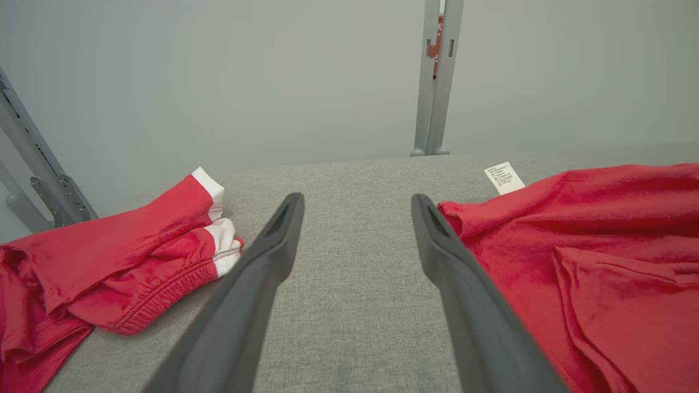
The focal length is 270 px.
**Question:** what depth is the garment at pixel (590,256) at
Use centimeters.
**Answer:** 18.7 centimeters

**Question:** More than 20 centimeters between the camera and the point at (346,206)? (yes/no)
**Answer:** yes

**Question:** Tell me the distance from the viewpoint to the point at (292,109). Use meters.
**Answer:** 0.650 meters

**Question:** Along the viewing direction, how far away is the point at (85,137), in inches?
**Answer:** 26.0 inches

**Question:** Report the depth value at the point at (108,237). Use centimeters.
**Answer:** 22.7 centimeters

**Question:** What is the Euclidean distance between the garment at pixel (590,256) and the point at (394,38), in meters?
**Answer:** 0.544 meters

